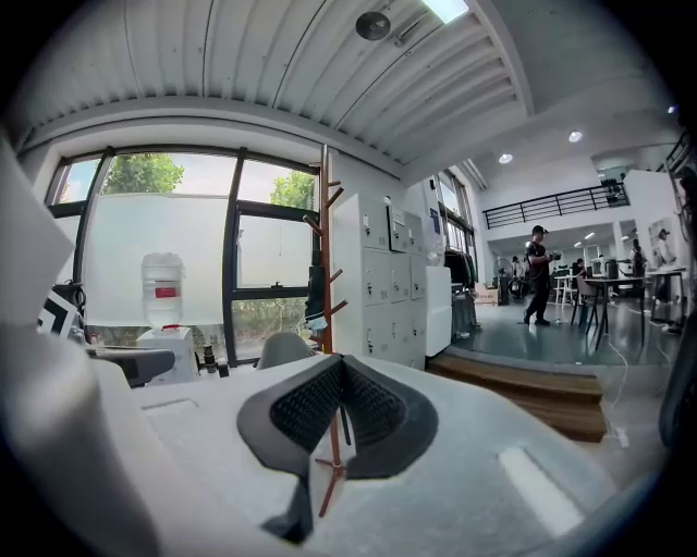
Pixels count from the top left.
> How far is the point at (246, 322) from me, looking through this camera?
1373 mm
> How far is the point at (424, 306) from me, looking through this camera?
1579 mm
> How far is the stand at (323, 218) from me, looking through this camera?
568 mm
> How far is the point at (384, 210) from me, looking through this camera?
1356 mm
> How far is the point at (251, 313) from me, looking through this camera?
1400 mm
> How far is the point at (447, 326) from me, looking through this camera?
1748 mm
